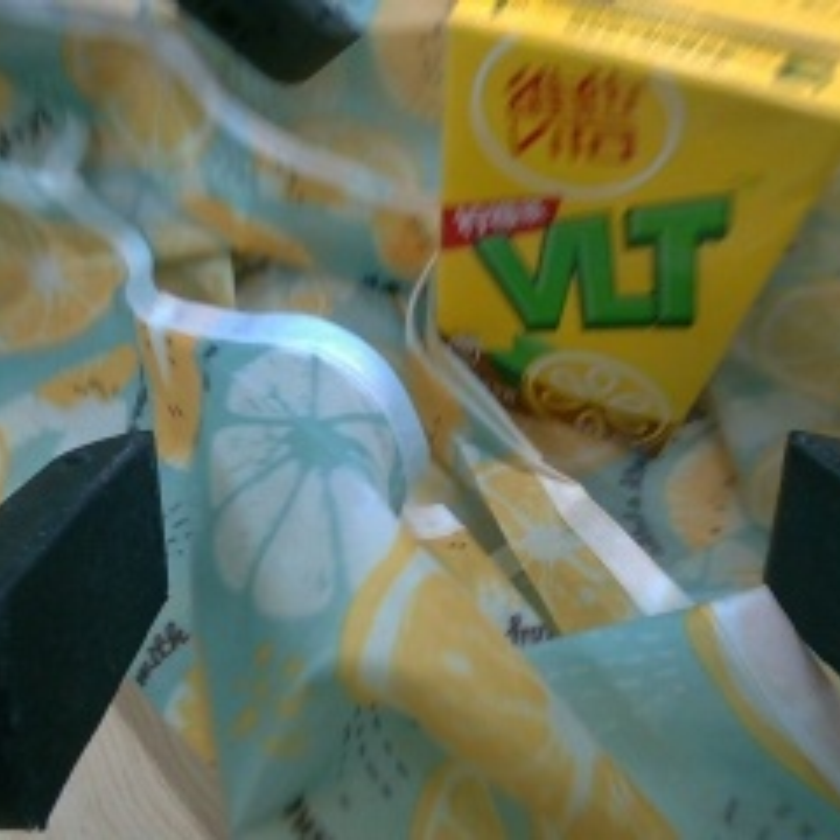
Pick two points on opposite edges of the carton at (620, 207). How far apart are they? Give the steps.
Actual size: about 6.5 cm
Endpoints: (441, 202), (802, 214)
Apparent size = sqrt((802 - 441)^2 + (214 - 202)^2) = 361 px
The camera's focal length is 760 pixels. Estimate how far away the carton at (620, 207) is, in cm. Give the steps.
Distance from the camera = focal length * actual size / apparent size = 760 * 6.5 / 361 = 13.7 cm
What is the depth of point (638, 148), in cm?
12.7
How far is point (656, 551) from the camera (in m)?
0.182
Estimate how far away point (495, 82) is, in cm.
12.8
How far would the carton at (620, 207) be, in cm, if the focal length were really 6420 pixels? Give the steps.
Distance from the camera = focal length * actual size / apparent size = 6420 * 6.5 / 361 = 115.6 cm
